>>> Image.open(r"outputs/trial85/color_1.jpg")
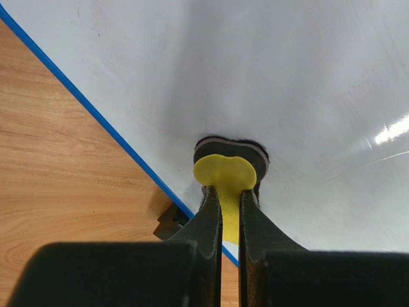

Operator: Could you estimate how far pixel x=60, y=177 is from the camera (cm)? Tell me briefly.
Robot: I'd say 19.8 centimeters.
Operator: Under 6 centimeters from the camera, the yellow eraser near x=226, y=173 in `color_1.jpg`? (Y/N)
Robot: N
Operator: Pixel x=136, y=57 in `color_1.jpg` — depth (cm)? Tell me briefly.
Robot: Around 15.7 centimeters.
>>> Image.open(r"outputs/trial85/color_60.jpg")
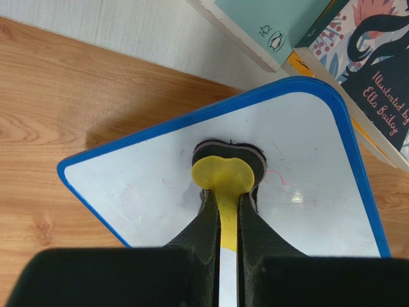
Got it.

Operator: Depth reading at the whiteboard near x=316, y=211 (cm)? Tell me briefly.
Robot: I'd estimate 15.6 centimeters.
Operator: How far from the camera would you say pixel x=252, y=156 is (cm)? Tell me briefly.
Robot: About 13.4 centimeters from the camera.
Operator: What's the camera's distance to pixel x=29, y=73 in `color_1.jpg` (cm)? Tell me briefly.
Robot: 17.4 centimeters from the camera.
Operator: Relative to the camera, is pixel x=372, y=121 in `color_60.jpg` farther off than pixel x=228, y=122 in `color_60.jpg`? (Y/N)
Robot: Y
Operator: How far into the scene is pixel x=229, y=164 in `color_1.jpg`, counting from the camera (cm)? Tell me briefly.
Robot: Close to 12.5 centimeters.
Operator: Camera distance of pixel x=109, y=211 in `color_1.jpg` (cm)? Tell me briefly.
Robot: 21.2 centimeters or so.
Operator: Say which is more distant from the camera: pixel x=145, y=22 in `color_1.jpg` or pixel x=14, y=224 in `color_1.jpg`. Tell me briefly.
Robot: Looks like pixel x=14, y=224 in `color_1.jpg`.
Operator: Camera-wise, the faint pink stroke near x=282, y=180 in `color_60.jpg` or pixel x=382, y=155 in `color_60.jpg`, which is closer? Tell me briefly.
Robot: The nearer one is the faint pink stroke near x=282, y=180 in `color_60.jpg`.
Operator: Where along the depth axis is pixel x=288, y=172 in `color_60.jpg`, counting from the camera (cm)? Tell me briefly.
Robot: Roughly 14.6 centimeters from the viewpoint.
